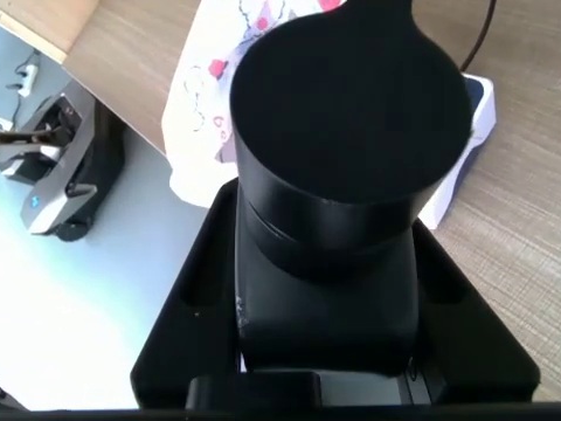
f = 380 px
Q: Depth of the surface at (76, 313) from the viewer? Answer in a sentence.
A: Seen from the camera, the surface at (76, 313) lies at a depth of 160.0 cm.
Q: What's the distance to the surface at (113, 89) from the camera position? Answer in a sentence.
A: Looking through the camera, the surface at (113, 89) is about 62.2 cm away.
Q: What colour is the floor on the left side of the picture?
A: Pale bluish grey
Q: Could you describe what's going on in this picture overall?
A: The camera looks down past a large black device that fills the middle of the view. Behind it is a wood-grain surface with a white patterned item and a white and dark blue object partly hidden from sight. To the left, a black and grey machine stands on a pale floor with bright light falling across it.
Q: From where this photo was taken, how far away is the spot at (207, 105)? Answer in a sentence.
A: The range from the camera to the spot at (207, 105) is 43.8 cm.
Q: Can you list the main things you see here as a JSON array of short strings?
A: ["black gripper or camera mount", "wood-grain tabletop", "white item with a colourful pattern", "white and dark blue object", "dark cable", "black and grey machine on the floor", "white power strip or plug"]
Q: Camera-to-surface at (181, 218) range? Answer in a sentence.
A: The surface at (181, 218) lies at roughly 141.3 cm from the camera.
